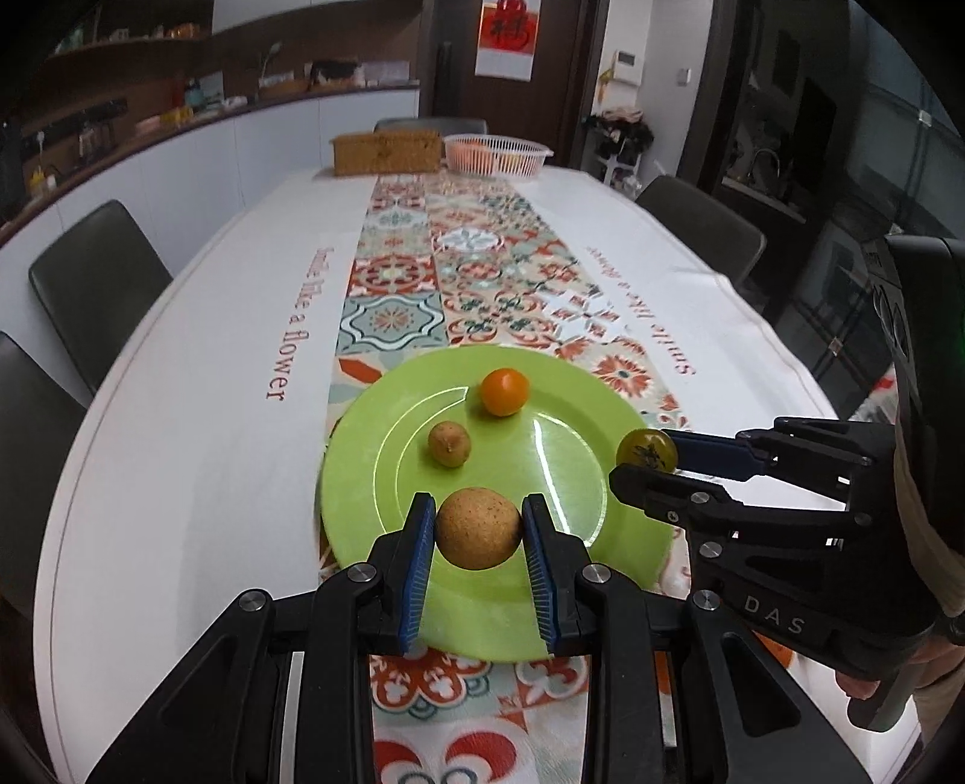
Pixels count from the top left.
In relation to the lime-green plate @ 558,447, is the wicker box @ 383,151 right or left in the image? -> Left
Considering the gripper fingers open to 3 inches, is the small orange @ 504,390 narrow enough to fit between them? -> Yes
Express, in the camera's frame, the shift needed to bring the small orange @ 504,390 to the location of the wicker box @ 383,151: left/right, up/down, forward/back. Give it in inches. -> 9.1 inches left, 22.6 inches up, 16.8 inches forward
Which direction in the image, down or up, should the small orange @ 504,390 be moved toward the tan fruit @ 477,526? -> Down
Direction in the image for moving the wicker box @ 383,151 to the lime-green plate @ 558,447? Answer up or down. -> Down
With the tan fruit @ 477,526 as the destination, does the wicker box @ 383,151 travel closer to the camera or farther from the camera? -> Closer
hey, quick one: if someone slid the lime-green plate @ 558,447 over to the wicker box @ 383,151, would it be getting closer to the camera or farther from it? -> Farther
